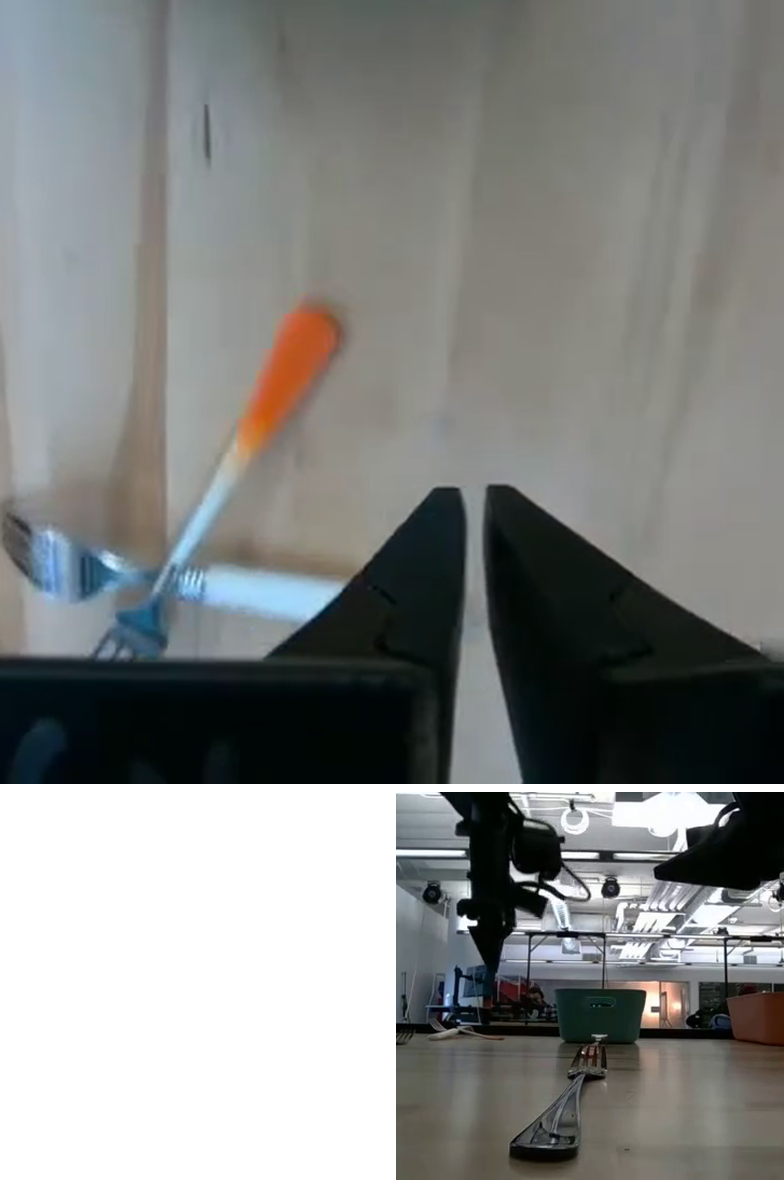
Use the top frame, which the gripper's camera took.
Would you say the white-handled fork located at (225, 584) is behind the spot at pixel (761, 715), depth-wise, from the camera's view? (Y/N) Y.
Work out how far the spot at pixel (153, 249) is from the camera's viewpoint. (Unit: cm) 21.4 cm.
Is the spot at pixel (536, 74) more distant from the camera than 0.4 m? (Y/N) N.
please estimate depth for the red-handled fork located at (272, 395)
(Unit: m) 0.217 m.
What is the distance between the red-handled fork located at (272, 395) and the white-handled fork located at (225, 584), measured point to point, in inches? 2.8 in.
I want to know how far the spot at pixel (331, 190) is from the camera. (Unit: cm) 19.8 cm.
